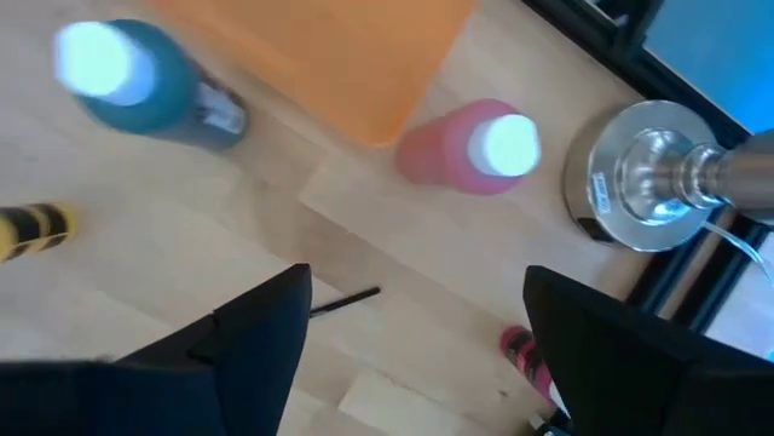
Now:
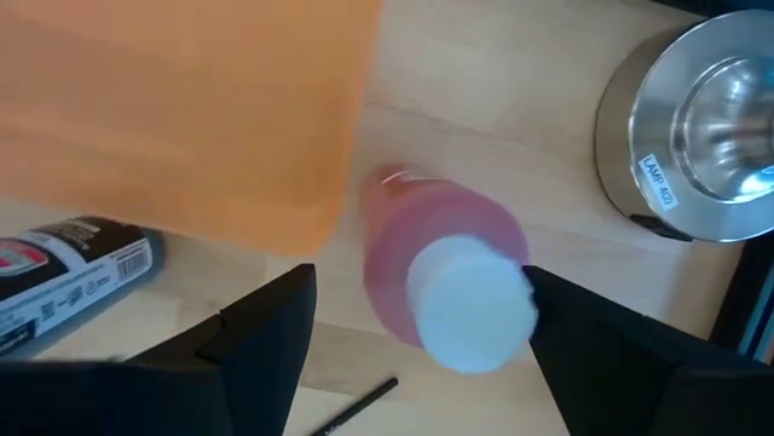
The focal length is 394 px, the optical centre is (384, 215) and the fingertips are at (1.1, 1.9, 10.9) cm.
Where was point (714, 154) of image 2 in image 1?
[639, 187]
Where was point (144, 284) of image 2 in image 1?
[227, 144]
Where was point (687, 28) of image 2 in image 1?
[637, 101]
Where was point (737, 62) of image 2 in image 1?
[663, 130]
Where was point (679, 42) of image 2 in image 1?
[630, 109]
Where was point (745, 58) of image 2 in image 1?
[668, 130]
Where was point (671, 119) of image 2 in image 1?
[616, 159]
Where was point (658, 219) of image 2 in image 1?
[595, 221]
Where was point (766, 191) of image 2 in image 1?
[669, 219]
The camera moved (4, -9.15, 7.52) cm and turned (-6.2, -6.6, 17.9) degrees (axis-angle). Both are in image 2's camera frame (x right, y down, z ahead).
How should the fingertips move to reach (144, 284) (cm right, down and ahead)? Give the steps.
In image 1: (227, 144)
Lens distortion: small
With the camera's turn undone = (227, 144) rotated by (6.2, 6.6, -17.9) degrees = (254, 148)
Parallax in y = 148 - 284 = -136 px
Pixels from centre = 148 - 215 = -67 px
Depth = (focal length * move down - pixels from centre * move ahead) / parallax = (394 * (-9.15) - (-67) * 7.52) / (-136) = (-3605.1 - (-503.84)) / (-136) = -3101.26 / (-136) = 22.8 cm
Right of the camera ~ -14.0 cm
Down from the camera ~ 4.0 cm
Offset = (right, down, depth) - fingertips = (-14.0, 4.0, 22.8) - (1.1, 1.9, 10.9) = (-15.1, 2.1, 11.9) cm
Would closing now pinch that exact spot? no
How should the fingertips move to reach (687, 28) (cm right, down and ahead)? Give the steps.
In image 1: (637, 101)
Lens distortion: small
With the camera's turn undone = (637, 101) rotated by (6.2, 6.6, -17.9) degrees = (659, -50)
Parallax in y = -50 - 28 = -78 px
Pixels from centre = -50 - 215 = -265 px
Depth = (focal length * move down - pixels from centre * move ahead) / parallax = (394 * (-9.15) - (-265) * 7.52) / (-78) = (-3605.1 - (-1992.8)) / (-78) = -1612.3 / (-78) = 20.7 cm
Right of the camera ~ 16.1 cm
Down from the camera ~ -10.0 cm
Offset = (right, down, depth) - fingertips = (16.1, -10.0, 20.7) - (1.1, 1.9, 10.9) = (15.0, -11.9, 9.8) cm
Would closing now pinch that exact spot? no
